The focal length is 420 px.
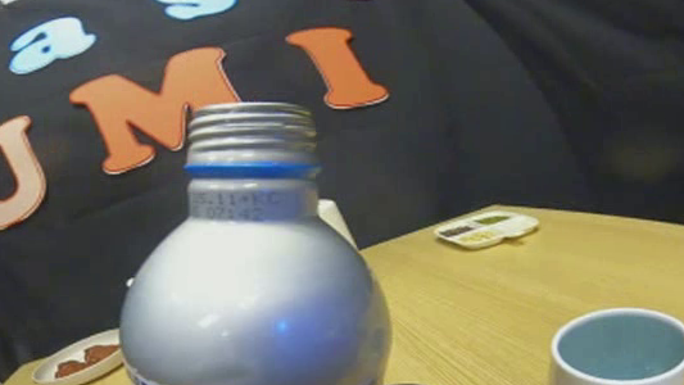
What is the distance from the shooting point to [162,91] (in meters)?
0.81

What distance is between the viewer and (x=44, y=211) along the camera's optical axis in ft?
2.48

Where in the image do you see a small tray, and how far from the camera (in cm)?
(488,229), 65.7 cm

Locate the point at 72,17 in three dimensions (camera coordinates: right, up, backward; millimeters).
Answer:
(-550, 518, -749)

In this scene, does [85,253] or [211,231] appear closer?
[211,231]

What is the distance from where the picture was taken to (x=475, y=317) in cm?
39.4

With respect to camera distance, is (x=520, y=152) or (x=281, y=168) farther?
(x=520, y=152)

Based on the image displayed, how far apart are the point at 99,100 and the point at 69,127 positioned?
9.2 centimetres

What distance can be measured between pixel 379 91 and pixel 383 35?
0.16 meters

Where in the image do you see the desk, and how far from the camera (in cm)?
(516, 298), 40.7 cm

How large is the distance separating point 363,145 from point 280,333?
84.3 centimetres

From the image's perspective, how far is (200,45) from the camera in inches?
32.61

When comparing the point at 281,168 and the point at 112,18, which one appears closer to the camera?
the point at 281,168

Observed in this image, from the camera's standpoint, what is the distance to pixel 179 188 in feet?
2.72

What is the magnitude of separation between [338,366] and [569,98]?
110.3cm

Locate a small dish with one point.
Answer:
[80,358]

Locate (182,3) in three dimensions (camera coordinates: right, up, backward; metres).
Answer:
(-0.306, 0.513, -0.813)

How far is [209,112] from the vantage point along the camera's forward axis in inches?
3.49

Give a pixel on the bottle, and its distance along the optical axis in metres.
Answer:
[254, 363], 0.070 metres

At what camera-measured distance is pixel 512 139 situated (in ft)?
3.12

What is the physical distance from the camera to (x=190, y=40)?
0.82 metres
